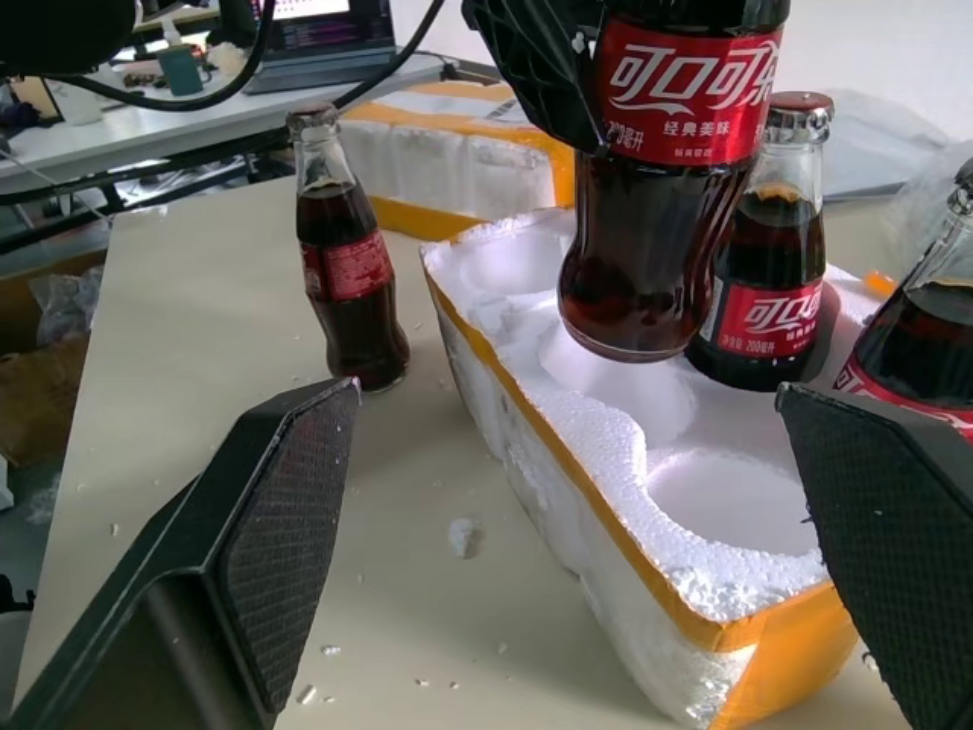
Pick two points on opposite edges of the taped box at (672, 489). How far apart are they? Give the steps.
Actual size ~ 26.0 cm
Edge pixels: (509, 221), (799, 699)
Apparent size = sqrt((799 - 509)**2 + (699 - 221)**2) = 559 px
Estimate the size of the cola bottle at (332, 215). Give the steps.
Actual size ~ 16.6 cm
Edge pixels: (306, 110), (376, 389)
Apparent size = sqrt((376 - 306)**2 + (389 - 110)**2) = 288 px
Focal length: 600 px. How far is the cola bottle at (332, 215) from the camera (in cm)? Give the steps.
Depth = focal length * actual size / apparent size = 600 * 16.6 / 288 = 34.6 cm
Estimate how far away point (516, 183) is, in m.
0.475
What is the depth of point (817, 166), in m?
0.230
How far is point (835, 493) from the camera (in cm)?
8.5
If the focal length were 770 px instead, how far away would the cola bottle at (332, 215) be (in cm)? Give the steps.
Depth = focal length * actual size / apparent size = 770 * 16.6 / 288 = 44.4 cm
